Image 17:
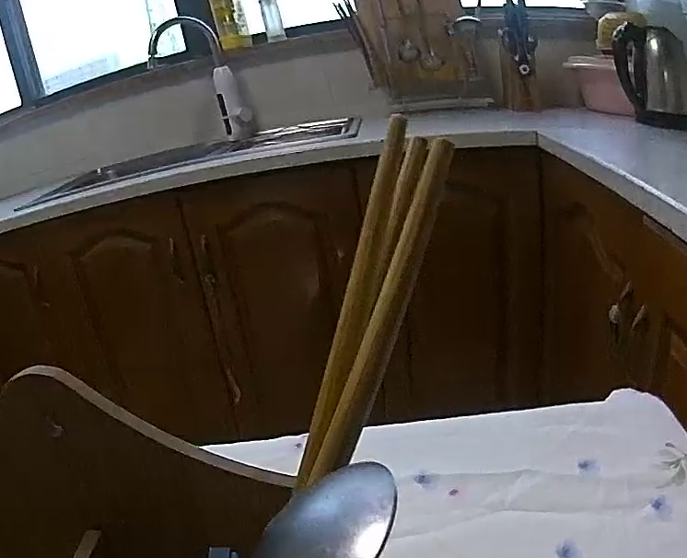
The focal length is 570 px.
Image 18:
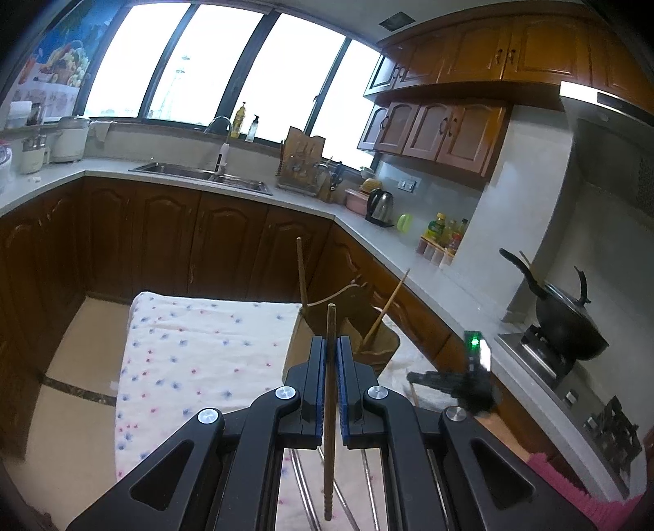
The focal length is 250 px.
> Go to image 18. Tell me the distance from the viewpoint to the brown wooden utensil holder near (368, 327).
About 37.8 centimeters.
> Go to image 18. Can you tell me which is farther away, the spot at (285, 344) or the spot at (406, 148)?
The spot at (406, 148).
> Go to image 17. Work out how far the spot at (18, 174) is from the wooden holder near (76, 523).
About 182.0 centimeters.
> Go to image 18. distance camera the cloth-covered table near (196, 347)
About 38.0 centimeters.
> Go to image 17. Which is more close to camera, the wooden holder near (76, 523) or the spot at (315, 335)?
The wooden holder near (76, 523).
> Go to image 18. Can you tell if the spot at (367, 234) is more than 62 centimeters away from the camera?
Yes.
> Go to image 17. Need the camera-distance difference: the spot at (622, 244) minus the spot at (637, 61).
About -43.5 centimeters.
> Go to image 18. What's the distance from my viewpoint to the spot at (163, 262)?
About 112.6 centimeters.
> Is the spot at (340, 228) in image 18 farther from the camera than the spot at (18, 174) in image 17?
No.
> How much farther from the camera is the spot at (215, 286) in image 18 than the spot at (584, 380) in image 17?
44.8 centimeters.
